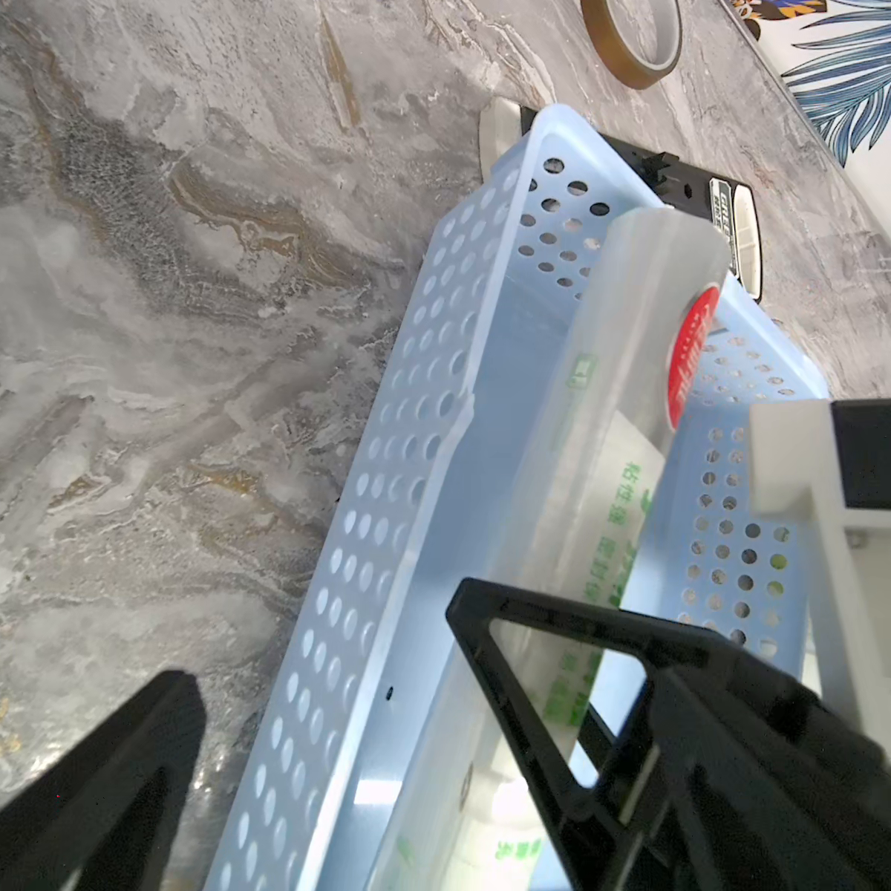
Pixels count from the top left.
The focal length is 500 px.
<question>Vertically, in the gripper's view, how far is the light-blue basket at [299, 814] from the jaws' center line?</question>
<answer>down: 6.8 centimeters</answer>
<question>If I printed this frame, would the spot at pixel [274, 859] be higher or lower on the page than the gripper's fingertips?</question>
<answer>lower</answer>
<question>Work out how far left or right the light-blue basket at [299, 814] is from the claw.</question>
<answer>left: 3.7 centimeters</answer>
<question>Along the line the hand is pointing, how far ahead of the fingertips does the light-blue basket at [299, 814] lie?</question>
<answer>1.7 centimeters</answer>
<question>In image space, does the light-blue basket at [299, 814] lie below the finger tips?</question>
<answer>yes</answer>
